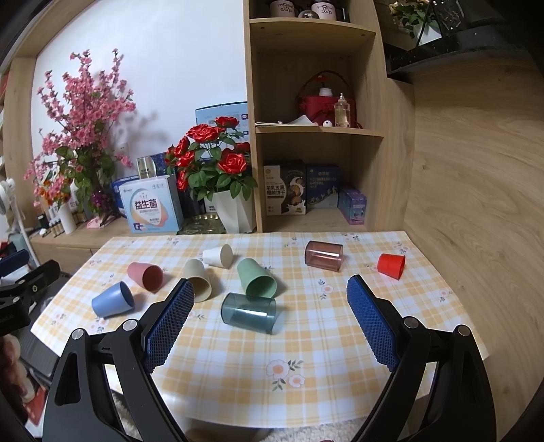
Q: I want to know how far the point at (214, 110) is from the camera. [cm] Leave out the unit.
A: 79.7
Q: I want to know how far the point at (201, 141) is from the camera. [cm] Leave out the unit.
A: 53.0
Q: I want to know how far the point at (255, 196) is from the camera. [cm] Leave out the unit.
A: 66.3
